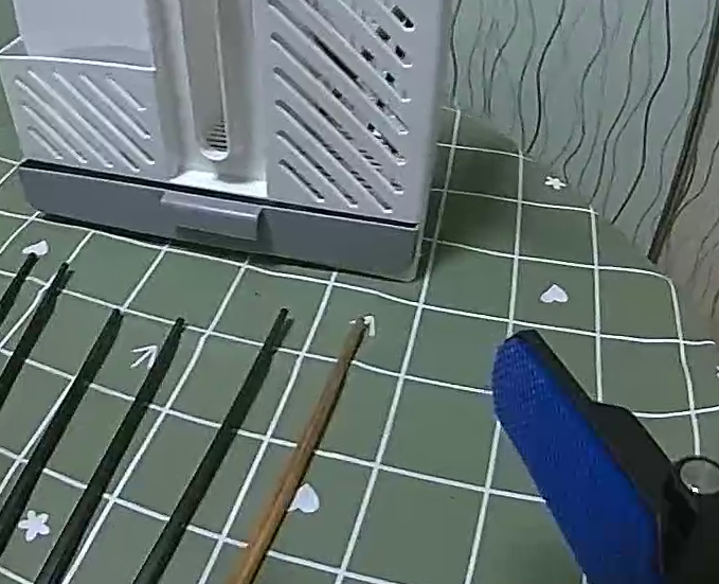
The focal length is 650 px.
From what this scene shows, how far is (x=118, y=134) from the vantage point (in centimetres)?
32.0

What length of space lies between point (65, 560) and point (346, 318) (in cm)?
17.6

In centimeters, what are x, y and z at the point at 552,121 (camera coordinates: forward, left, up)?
(62.2, -19.9, 16.2)

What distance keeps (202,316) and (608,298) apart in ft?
0.718

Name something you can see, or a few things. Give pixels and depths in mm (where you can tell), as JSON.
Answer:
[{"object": "green checked tablecloth", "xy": [497, 443]}, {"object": "white slotted utensil holder", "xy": [232, 83], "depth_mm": 286}]

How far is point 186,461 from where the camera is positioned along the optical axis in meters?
0.266

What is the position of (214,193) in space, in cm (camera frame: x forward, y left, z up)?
(33.2, 7.6, 5.1)

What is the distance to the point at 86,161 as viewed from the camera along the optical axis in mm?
338

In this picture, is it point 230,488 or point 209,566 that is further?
point 230,488

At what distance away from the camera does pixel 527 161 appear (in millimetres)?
432

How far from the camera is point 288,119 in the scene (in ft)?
0.958

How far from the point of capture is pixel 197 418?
0.282m

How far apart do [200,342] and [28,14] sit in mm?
206

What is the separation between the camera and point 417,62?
0.259m

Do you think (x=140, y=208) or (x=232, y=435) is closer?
(x=232, y=435)

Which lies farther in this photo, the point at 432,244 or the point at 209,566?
the point at 432,244

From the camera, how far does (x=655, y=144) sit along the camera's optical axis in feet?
1.910

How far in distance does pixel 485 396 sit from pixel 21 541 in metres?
0.211
